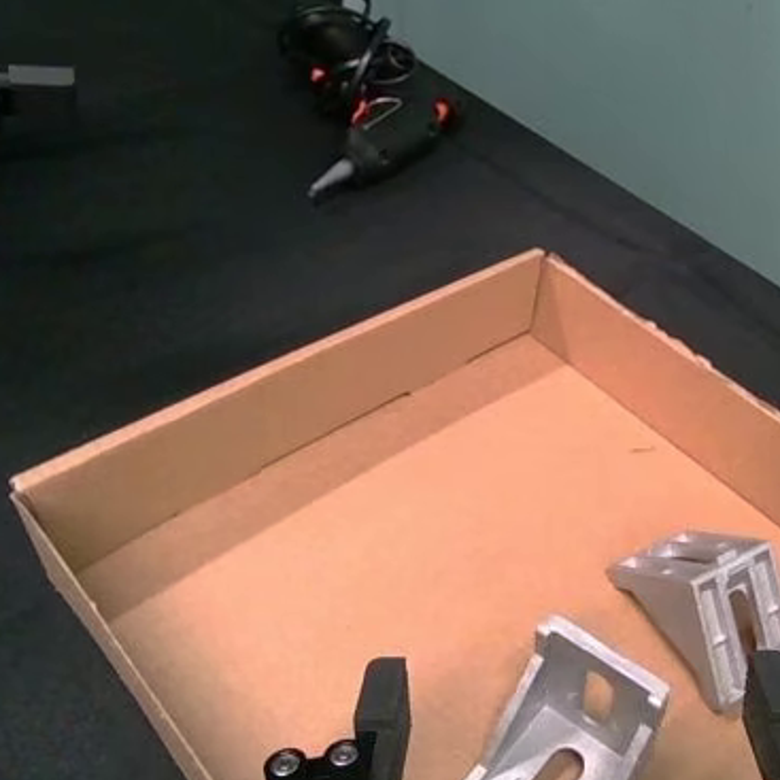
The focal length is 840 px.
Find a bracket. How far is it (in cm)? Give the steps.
Pixel: (689, 579)
Endpoints: (670, 639), (777, 567)
Span in pixels = sqrt((777 - 670)**2 + (639 - 567)**2) = 129 px
Real span ~ 3.9 cm
Depth = focal length * real span / span in pixels = 840 * 3.9 / 129 = 25.4 cm
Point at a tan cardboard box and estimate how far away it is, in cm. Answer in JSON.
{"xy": [424, 483], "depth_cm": 28.6}
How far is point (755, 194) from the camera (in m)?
0.719
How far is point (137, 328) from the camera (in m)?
0.321
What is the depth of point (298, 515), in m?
0.268
